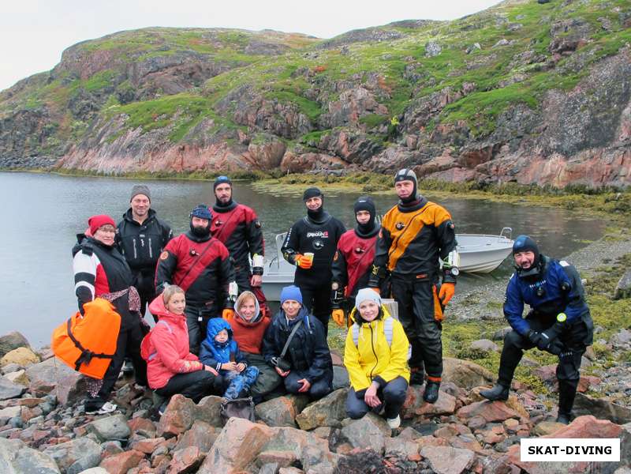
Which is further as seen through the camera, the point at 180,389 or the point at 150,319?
the point at 150,319

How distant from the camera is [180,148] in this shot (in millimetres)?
71938

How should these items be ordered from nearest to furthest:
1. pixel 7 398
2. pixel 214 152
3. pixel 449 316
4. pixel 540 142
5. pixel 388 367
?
pixel 388 367
pixel 7 398
pixel 449 316
pixel 540 142
pixel 214 152

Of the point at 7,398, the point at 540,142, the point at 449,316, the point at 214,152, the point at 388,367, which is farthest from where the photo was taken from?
the point at 214,152

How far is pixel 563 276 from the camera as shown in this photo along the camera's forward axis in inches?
210

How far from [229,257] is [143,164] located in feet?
243

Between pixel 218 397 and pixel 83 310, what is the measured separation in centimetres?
180

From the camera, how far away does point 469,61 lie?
65000mm

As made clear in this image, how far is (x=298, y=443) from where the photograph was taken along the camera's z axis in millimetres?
4590

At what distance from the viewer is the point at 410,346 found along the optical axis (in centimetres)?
570

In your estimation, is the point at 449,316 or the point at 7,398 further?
the point at 449,316

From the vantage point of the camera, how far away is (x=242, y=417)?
5387 millimetres

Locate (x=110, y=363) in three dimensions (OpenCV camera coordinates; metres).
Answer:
(-2.40, 1.49, 5.79)

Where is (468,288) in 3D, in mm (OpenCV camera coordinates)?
(5259, 1771, 16891)

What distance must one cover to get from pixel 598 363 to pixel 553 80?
44.5 m

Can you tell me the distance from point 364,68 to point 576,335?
7432 cm

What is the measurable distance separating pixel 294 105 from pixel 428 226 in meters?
67.6

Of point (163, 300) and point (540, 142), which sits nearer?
point (163, 300)

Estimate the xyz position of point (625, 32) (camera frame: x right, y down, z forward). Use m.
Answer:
(27.48, -18.05, 43.62)

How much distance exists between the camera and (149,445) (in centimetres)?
497

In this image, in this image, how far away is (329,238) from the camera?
24.8ft

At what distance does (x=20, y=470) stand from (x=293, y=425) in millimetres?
2610

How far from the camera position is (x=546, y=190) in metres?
37.5
